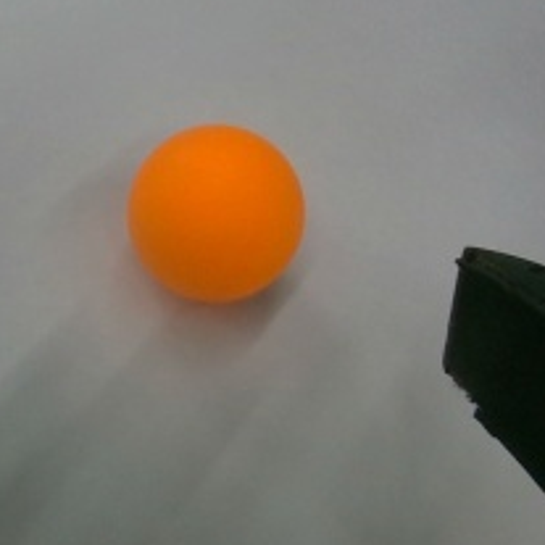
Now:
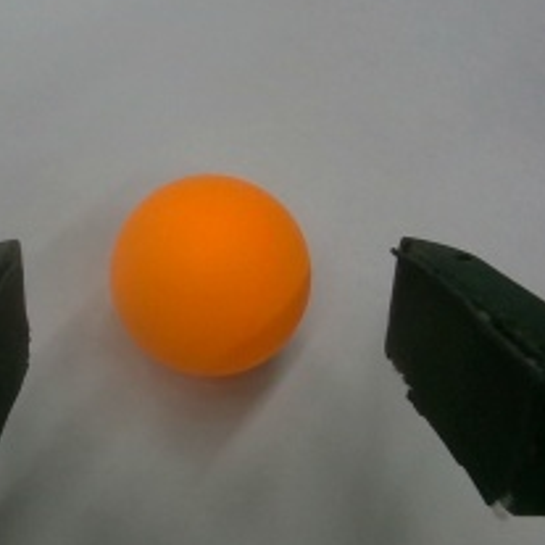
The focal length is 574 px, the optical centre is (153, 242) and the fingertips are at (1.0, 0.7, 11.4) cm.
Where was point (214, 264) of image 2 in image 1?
[220, 201]
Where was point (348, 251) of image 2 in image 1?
[341, 209]
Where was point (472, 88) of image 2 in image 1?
[458, 69]
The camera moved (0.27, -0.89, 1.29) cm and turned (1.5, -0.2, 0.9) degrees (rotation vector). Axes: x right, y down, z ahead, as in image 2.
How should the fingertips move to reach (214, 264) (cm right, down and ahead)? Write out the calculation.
In image 1: (220, 201)
Lens distortion: small
With the camera's turn undone = (220, 201) rotated by (-1.5, 0.2, -0.9) degrees = (221, 215)
Parallax in y = 215 - 264 = -49 px
Pixels from centre = 215 - 242 = -27 px
Depth = (focal length · move down - pixels from centre · move ahead) / parallax = (574 · (-0.89) - (-27) · 1.29) / (-49) = (-510.86 - (-34.83)) / (-49) = -476.03 / (-49) = 9.7 cm
Right of the camera = (x - centre x) · depth / focal length = (214 - 153) · 9.7 / 574 = 1.0 cm
Down from the camera = (y - centre y) · depth / focal length = (264 - 242) · 9.7 / 574 = 0.4 cm
From the fingertips = (right, down, depth) - fingertips = (1.0, 0.4, 9.7) - (1.0, 0.7, 11.4) = (0.0, -0.3, -1.7) cm
Between the fingers? yes
